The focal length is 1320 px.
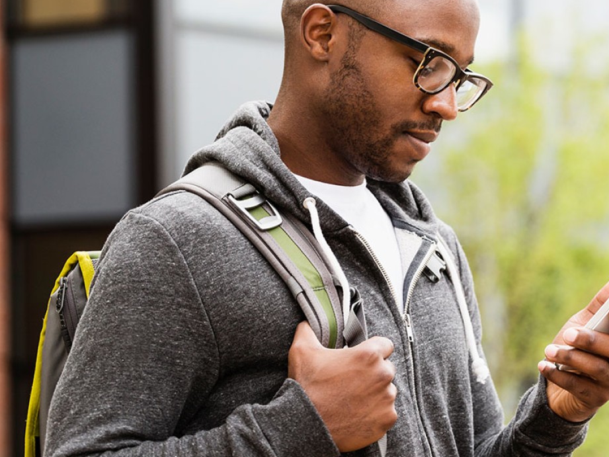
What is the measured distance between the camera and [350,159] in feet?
7.52

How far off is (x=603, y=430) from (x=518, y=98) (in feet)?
10.7

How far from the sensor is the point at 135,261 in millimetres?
2057

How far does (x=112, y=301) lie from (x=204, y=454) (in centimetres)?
27

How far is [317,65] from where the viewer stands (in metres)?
2.29

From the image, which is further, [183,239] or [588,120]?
[588,120]

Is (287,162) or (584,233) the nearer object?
(287,162)

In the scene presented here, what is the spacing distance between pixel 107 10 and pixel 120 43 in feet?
1.17

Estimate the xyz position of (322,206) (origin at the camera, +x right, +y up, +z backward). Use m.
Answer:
(0.03, 0.04, -2.23)

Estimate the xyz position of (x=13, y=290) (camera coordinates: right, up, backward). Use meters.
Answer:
(-2.88, -0.61, -13.24)

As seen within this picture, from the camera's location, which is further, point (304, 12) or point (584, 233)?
point (584, 233)

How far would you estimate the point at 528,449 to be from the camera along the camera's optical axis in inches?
94.1

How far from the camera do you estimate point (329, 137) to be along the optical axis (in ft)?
7.54

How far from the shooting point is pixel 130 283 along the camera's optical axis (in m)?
2.04

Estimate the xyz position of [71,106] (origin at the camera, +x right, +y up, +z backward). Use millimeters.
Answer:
(-2229, 1167, -12745)

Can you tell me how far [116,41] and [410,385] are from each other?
10693mm

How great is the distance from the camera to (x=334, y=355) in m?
2.02

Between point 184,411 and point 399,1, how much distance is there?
2.51ft

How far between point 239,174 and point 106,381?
43cm

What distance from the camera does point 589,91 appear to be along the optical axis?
1307 centimetres

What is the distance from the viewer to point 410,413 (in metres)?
2.24
